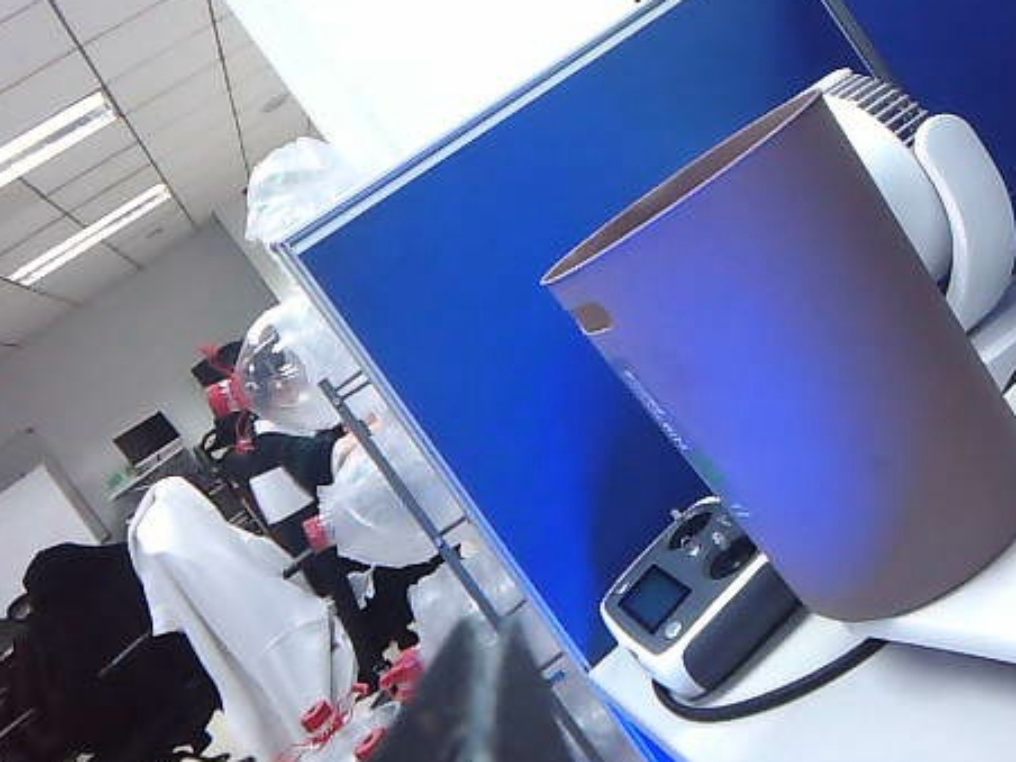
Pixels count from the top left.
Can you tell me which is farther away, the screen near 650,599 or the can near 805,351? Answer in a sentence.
In terms of distance to the camera, between the screen near 650,599 and the can near 805,351 the larger belongs to the screen.
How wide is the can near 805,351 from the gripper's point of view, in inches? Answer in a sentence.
The physical width of the can near 805,351 comes out to 6.5 inches.
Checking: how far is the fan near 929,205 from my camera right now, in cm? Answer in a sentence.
The z-distance from the camera to the fan near 929,205 is 78.8 centimetres.
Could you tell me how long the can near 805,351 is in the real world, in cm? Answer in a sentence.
Based on the photo, the length of the can near 805,351 is estimated at 29.8 centimetres.
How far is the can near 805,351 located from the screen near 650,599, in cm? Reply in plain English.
Straight-line distance, the can near 805,351 to the screen near 650,599: 35.0 centimetres.
